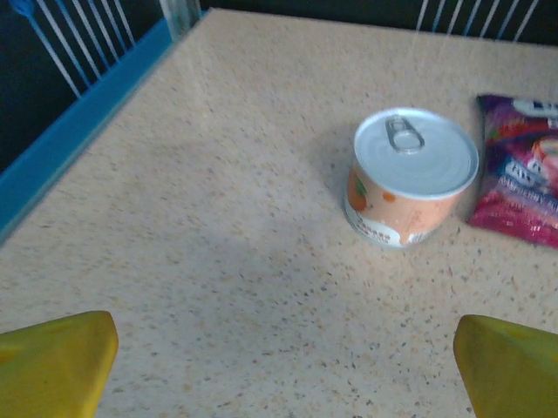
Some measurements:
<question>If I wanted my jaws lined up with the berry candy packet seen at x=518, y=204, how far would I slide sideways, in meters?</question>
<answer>Should be 0.163 m right.</answer>
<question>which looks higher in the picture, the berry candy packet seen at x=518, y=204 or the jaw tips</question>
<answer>In the picture, the berry candy packet seen at x=518, y=204 appears higher than the jaw tips.</answer>
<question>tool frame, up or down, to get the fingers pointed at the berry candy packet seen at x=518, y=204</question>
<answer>Move down.</answer>
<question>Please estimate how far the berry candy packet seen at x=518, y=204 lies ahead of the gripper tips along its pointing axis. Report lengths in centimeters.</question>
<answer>14.6 cm.</answer>
